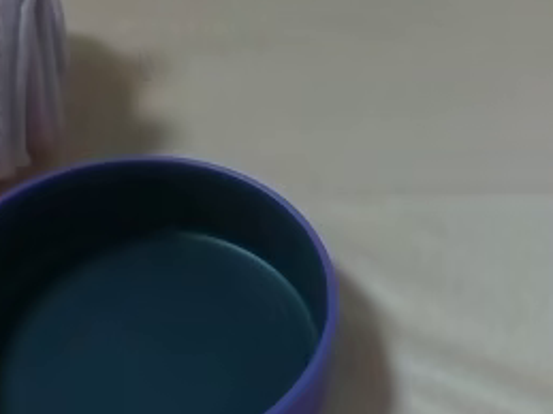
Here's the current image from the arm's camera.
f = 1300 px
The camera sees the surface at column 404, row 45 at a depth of 61 cm.
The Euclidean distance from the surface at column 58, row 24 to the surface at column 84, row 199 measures 7 cm.
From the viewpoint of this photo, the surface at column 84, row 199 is 50 cm away.
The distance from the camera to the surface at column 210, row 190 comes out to 50 cm.
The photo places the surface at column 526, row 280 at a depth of 50 cm.
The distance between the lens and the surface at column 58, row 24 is 52 cm.
